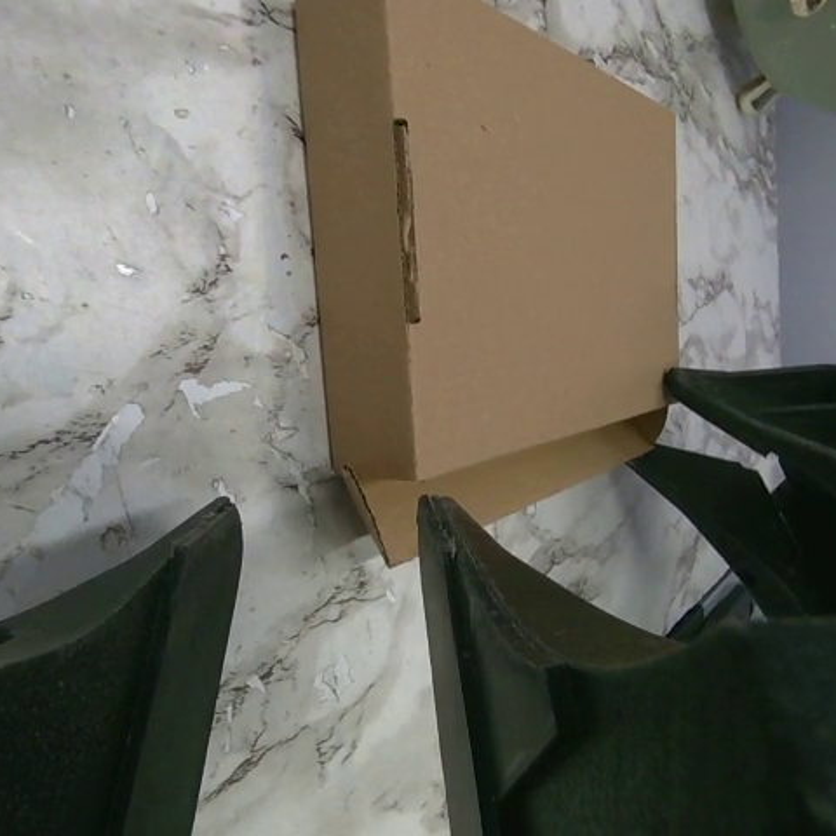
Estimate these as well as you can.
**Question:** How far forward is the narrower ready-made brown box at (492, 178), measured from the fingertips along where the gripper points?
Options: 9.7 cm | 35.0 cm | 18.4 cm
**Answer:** 9.7 cm

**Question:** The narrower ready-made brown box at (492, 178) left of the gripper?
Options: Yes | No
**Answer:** No

